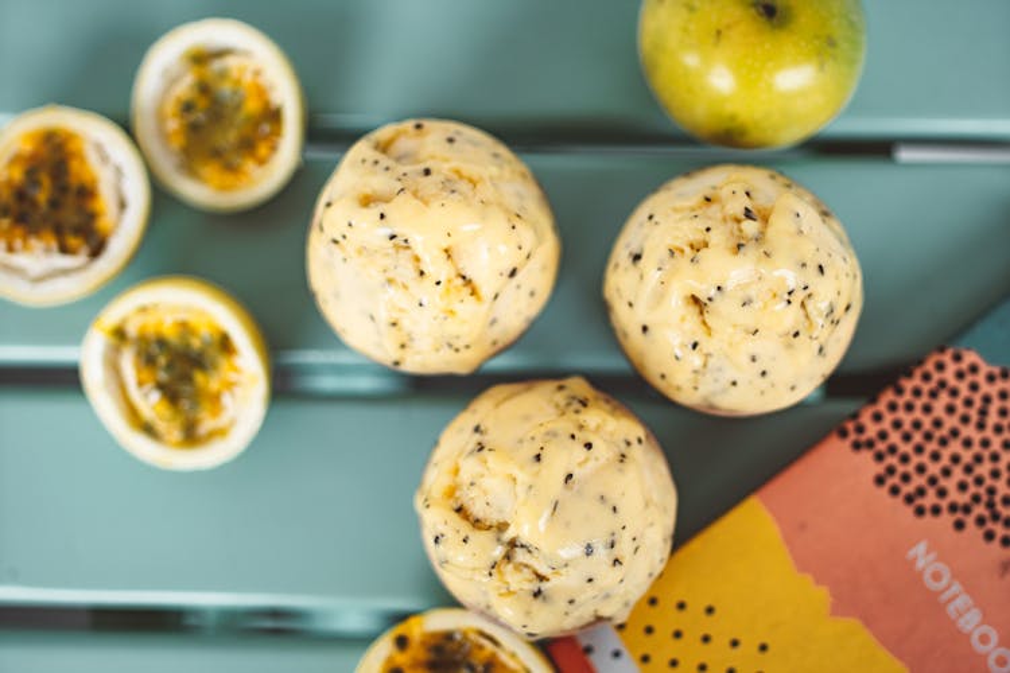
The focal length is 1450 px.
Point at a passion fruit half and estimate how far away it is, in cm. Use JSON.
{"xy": [177, 373], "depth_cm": 40.8}
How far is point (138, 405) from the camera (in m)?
0.408
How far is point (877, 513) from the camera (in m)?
0.399
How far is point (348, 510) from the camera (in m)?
0.419
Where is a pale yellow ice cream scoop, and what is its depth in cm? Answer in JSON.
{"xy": [547, 508], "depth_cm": 34.7}
